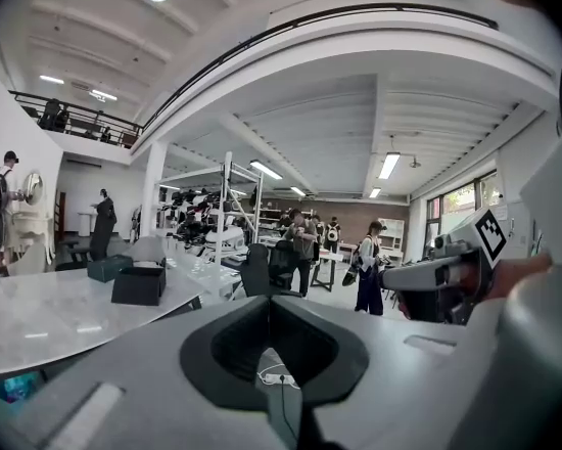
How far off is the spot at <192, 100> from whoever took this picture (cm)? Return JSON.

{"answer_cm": 160.3}

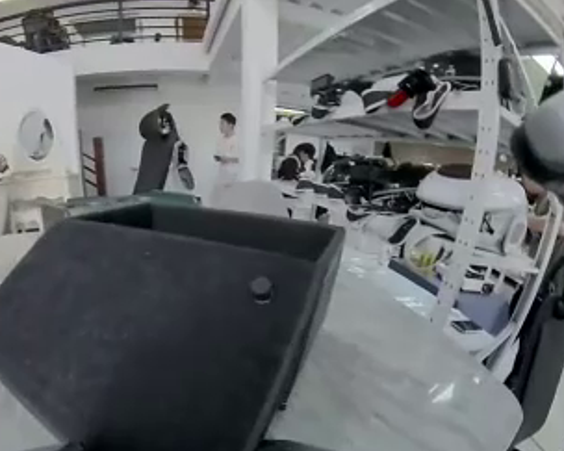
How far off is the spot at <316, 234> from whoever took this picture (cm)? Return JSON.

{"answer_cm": 25.3}

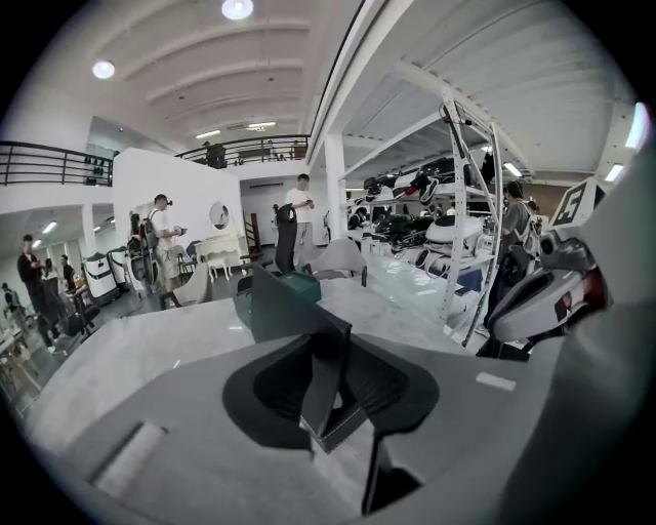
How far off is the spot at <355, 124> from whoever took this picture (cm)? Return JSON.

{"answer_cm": 229.5}

